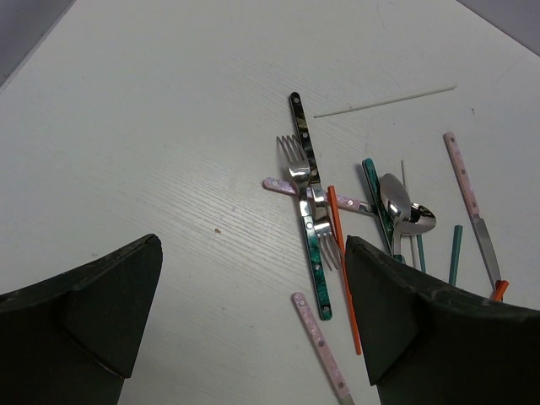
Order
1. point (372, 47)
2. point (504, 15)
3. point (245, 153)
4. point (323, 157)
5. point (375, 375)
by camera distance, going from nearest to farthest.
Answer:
point (375, 375) → point (245, 153) → point (323, 157) → point (372, 47) → point (504, 15)

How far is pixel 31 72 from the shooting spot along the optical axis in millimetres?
330

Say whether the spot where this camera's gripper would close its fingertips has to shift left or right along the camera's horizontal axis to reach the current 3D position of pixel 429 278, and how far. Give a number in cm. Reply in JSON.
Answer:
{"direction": "right", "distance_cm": 5.2}

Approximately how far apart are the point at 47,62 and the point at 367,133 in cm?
36.6

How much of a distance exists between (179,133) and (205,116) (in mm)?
36

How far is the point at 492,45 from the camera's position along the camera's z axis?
1.666ft

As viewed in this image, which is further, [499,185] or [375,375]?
[499,185]

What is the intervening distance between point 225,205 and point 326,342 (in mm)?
181

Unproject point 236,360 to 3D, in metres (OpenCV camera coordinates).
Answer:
(-0.027, 0.154, 0.327)

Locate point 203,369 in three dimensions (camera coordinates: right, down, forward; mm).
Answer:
(-58, 158, 319)

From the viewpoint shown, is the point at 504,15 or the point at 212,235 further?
the point at 504,15

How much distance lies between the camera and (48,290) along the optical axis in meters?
0.083

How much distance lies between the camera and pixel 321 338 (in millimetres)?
345

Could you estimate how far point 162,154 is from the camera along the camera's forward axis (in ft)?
1.140

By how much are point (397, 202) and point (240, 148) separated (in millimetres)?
193

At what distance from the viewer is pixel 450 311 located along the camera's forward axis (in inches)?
2.55

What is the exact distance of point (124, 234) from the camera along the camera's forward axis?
0.323 metres

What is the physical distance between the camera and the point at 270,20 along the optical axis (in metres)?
0.413

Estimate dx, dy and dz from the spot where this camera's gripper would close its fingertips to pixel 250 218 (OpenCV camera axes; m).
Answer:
(-0.009, -0.003, 0.208)

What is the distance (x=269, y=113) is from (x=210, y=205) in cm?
13.0

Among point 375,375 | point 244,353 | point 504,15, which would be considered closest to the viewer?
point 375,375

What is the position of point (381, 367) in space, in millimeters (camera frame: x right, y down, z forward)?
(37, 50, 102)

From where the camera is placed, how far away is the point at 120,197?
1.079 ft

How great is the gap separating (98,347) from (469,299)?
0.099 meters

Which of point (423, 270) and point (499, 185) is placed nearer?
point (423, 270)

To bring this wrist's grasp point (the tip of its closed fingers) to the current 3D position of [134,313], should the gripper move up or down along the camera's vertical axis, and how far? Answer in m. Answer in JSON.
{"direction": "down", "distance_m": 0.022}

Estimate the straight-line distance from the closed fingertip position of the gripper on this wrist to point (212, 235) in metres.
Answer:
0.201
